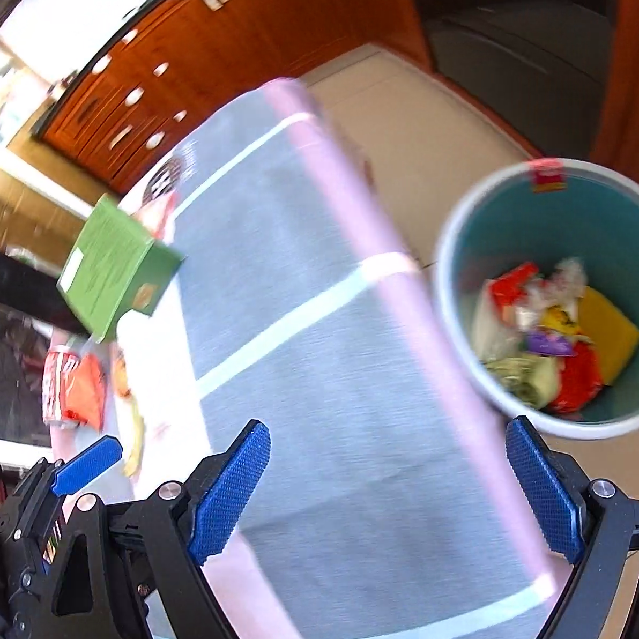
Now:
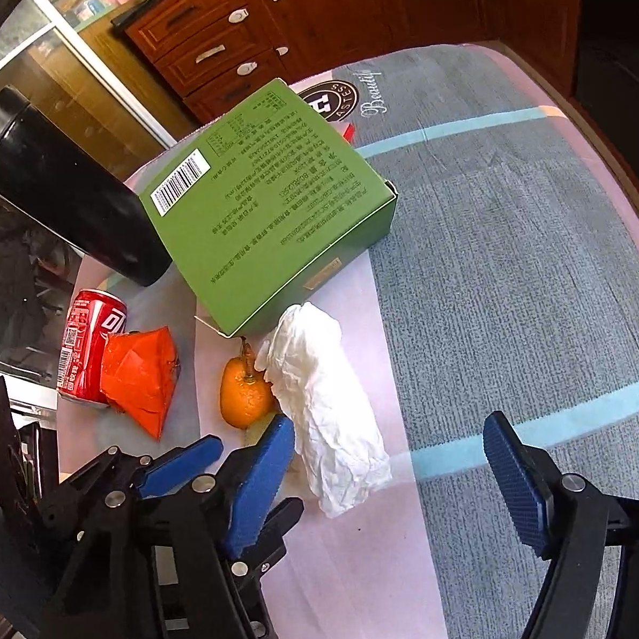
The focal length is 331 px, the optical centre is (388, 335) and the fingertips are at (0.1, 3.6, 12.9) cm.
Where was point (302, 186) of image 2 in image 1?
[114, 255]
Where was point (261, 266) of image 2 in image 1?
[105, 302]
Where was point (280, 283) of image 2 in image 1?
[113, 307]
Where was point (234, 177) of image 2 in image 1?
[90, 260]
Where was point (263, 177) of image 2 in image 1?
[100, 256]
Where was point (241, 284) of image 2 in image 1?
[100, 315]
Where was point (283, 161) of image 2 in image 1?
[106, 244]
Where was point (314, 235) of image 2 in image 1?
[121, 278]
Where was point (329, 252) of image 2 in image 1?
[133, 284]
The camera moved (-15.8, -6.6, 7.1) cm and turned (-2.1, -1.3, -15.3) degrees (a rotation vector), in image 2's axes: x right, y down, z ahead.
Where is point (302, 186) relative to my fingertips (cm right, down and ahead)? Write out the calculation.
In image 1: (114, 255)
Lens distortion: too large to triangulate
Depth ≈ 12.6 cm
Right of the camera ≈ -3.6 cm
Down from the camera ≈ -6.3 cm
Offset = (right, down, depth) - fingertips = (-3.6, -6.3, 12.6) - (0.1, 3.6, 12.9) = (-3.7, -9.9, -0.3) cm
Would the fingertips close on that exact spot? no
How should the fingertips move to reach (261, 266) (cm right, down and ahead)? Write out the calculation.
In image 1: (105, 302)
Lens distortion: too large to triangulate
Depth ≈ 12.9 cm
Right of the camera ≈ -5.3 cm
Down from the camera ≈ -2.9 cm
Offset = (right, down, depth) - fingertips = (-5.3, -2.9, 12.9) - (0.1, 3.6, 12.9) = (-5.4, -6.5, 0.0) cm
Would the fingertips close on that exact spot? no
